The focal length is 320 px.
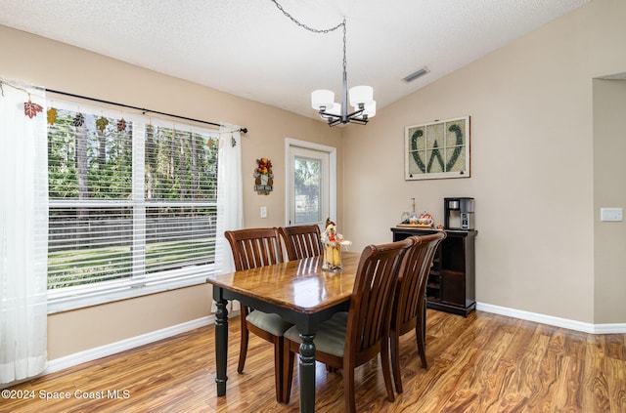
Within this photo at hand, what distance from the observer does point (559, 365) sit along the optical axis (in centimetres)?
235

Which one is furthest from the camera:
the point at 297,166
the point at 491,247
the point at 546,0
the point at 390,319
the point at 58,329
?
the point at 297,166

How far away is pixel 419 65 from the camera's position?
11.4ft

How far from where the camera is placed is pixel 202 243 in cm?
321

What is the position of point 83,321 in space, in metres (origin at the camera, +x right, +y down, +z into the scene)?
(-1.75, 0.88, 2.42)

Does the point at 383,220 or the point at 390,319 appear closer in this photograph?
the point at 390,319

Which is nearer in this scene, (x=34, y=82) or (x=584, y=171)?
(x=34, y=82)

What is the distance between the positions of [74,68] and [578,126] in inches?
172

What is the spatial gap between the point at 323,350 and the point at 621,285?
310 centimetres

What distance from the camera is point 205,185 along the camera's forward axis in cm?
319

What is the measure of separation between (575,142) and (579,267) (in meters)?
1.19

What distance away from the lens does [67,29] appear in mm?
2207

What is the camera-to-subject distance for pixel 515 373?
2250 mm

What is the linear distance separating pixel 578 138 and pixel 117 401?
4.28 meters

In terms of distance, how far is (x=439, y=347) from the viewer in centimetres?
268

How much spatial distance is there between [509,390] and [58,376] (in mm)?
3072

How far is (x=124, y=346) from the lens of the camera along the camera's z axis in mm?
2613

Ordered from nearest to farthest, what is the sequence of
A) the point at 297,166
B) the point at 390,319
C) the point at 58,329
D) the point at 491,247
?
the point at 390,319
the point at 58,329
the point at 491,247
the point at 297,166

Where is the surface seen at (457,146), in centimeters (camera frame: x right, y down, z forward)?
(170, -70, 373)

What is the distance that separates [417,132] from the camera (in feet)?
13.3

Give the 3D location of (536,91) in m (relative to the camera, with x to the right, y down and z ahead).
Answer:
(2.27, -1.17, 3.22)

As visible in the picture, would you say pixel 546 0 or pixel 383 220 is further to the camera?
pixel 383 220

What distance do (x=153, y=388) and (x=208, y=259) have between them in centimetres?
133
